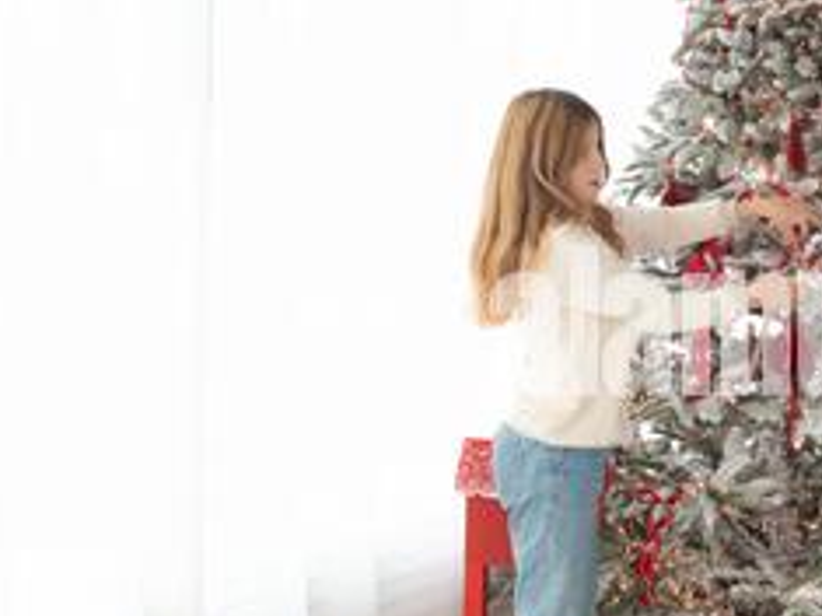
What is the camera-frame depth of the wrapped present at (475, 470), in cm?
477.5
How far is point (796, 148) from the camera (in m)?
4.508
